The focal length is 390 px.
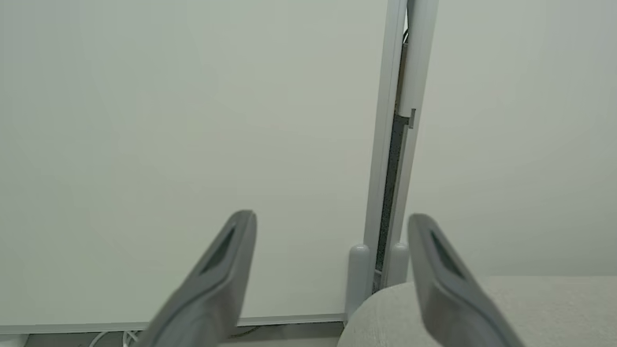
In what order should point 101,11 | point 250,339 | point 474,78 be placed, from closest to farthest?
point 101,11
point 474,78
point 250,339

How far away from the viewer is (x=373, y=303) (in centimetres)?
43.1

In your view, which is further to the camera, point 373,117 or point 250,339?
point 250,339

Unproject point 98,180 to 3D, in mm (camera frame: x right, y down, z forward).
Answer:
(-342, 13, 649)

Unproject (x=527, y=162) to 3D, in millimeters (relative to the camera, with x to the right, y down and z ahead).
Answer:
(406, -22, 686)

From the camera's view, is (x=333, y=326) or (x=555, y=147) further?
(x=333, y=326)

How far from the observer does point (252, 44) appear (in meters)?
0.60

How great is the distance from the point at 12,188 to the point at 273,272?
1.488 feet

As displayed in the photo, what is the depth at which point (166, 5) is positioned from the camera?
1.884 ft

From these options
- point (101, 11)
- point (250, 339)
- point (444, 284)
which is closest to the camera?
point (444, 284)

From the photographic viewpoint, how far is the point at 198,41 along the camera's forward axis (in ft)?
1.94

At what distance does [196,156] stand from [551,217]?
0.68 meters

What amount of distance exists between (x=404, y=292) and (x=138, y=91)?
1.595ft

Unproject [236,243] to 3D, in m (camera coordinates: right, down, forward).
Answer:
(-0.017, 0.017, 0.092)

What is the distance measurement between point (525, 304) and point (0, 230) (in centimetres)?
80.1

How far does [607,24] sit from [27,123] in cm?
93.9

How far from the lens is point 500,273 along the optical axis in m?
0.77

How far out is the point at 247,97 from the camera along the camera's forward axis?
0.62 metres

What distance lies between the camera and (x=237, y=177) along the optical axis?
664mm

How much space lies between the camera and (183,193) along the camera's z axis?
26.25 inches

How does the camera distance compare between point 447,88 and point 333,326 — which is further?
point 333,326

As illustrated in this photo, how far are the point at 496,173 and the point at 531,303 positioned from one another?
36.5cm

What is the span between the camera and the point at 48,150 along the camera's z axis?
62.7 centimetres
